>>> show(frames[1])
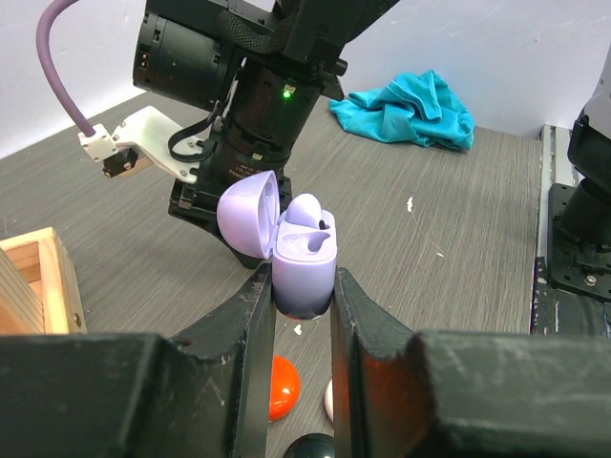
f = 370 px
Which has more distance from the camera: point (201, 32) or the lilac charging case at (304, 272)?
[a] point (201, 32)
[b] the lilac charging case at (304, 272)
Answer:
a
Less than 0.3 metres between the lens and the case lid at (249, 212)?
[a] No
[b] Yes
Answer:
b
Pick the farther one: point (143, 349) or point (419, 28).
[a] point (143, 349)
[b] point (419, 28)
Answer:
b
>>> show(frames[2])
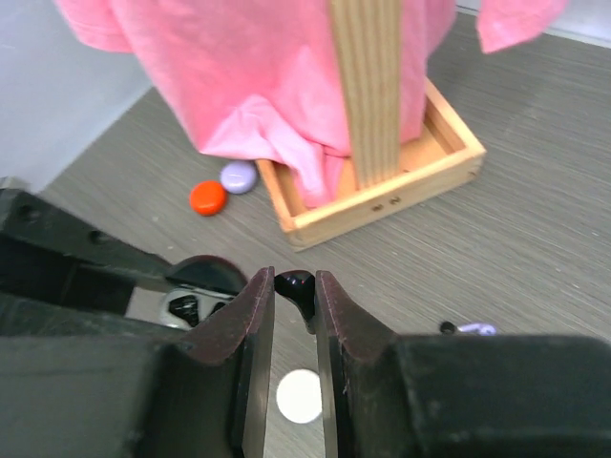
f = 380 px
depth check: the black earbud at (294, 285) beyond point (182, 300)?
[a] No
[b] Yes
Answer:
a
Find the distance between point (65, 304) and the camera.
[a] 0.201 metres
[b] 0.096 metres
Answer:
a
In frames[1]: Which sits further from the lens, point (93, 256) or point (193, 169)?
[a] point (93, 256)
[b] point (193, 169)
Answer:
a
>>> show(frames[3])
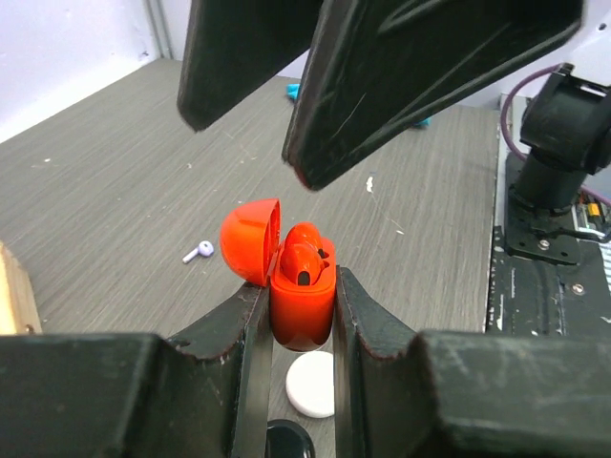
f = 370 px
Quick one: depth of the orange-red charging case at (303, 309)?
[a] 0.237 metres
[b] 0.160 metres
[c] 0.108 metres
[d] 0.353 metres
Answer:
c
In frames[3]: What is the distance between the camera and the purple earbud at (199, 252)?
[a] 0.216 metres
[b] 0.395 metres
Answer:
b
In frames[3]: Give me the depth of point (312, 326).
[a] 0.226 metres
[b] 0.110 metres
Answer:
b
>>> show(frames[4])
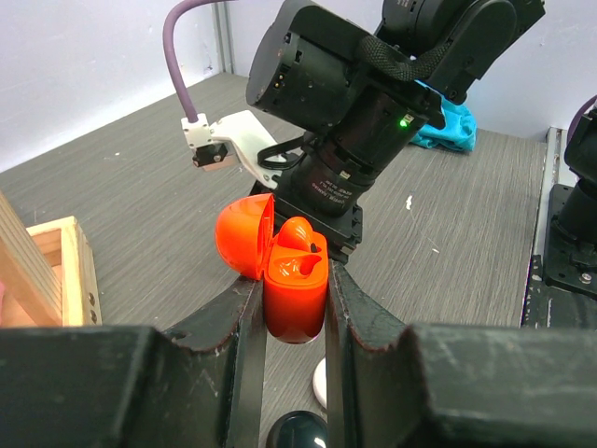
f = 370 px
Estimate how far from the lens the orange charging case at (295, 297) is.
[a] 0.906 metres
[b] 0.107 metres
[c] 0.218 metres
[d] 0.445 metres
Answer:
b
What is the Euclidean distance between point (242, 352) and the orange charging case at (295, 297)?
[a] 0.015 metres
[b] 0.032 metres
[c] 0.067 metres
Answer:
b
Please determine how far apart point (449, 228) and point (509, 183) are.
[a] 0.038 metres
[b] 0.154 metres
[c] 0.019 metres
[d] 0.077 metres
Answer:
b
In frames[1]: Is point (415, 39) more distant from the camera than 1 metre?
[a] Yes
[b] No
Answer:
b
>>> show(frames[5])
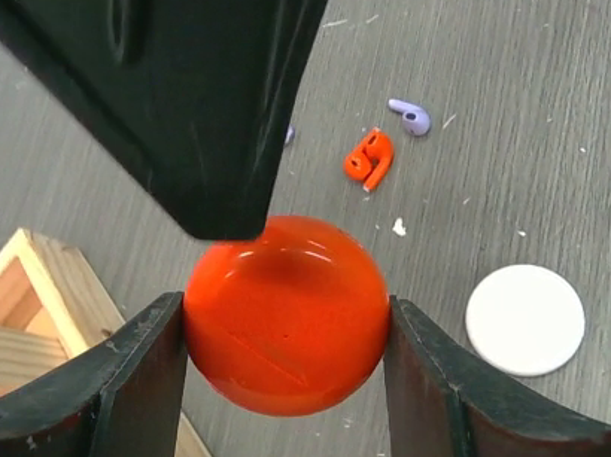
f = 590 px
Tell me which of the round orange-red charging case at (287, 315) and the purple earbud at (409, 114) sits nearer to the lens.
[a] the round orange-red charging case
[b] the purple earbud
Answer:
a
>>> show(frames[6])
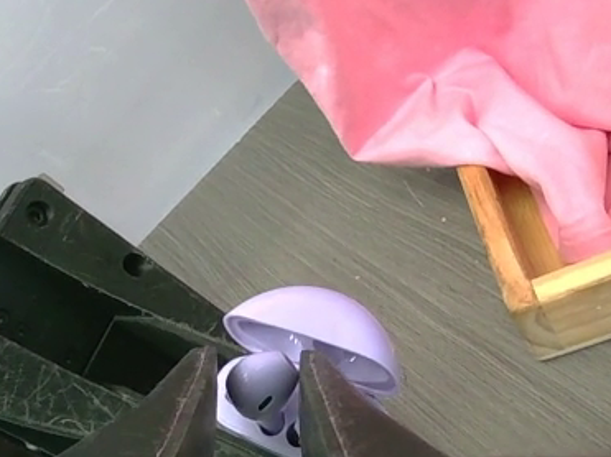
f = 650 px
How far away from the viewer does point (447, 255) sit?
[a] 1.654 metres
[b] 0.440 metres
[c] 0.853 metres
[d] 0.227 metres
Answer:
b
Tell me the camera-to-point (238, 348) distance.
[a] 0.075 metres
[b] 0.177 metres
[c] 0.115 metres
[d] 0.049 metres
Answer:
b
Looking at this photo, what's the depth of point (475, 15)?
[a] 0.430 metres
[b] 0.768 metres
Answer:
a
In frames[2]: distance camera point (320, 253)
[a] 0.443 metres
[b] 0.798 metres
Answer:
a
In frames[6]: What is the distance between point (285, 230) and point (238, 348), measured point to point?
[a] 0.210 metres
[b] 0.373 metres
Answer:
b
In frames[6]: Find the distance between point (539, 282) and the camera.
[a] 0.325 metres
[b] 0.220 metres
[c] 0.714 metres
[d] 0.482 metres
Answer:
a
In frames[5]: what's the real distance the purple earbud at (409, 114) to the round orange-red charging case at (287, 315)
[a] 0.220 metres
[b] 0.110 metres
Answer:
a
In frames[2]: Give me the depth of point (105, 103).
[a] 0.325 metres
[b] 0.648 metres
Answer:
b
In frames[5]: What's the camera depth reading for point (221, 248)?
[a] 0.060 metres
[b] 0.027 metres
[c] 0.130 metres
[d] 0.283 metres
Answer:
c
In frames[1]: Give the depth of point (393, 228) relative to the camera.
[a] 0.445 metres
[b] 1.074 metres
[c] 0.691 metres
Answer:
a
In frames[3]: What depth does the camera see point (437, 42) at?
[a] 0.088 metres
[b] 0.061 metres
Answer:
a
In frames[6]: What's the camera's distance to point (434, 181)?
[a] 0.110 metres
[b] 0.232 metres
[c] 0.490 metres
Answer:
c
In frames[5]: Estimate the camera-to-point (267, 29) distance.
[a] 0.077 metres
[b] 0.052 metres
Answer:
a
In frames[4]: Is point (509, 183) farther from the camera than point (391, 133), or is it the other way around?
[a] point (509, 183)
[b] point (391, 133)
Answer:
a
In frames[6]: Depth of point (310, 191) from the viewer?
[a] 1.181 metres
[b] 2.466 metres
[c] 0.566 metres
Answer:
c
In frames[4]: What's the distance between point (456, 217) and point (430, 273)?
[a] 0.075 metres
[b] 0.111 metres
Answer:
b
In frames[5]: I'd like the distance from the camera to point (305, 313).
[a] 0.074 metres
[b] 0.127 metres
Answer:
b
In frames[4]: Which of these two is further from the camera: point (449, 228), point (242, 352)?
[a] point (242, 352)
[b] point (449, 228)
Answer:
b
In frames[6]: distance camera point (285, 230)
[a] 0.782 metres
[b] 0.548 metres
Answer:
b
